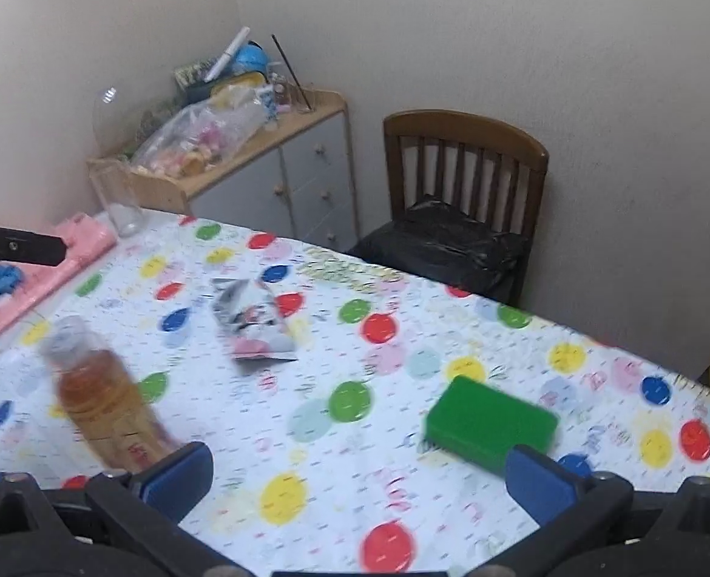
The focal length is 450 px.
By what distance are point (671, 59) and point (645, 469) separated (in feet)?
2.74

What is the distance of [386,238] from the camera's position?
41.14 inches

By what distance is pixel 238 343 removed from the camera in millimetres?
449

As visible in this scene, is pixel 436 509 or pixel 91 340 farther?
pixel 436 509

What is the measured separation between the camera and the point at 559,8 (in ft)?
2.45

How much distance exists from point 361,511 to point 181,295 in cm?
38.3

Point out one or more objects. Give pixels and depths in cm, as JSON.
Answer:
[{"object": "tea bottle", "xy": [107, 399], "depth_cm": 27.7}, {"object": "green sponge", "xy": [493, 423], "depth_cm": 34.9}]

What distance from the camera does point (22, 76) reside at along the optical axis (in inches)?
25.81

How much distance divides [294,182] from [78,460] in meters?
0.80

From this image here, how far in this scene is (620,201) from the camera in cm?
92.0

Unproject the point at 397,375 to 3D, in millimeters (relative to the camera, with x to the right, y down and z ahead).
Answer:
(41, 85, 437)

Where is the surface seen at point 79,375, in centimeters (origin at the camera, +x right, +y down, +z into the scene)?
(-18.9, 5.4, 26.4)

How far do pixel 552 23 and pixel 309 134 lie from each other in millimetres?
617

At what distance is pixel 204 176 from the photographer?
2.710ft

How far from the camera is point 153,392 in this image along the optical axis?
447 mm

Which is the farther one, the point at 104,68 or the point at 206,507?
the point at 104,68

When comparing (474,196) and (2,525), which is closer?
(2,525)

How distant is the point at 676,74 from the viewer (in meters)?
0.69
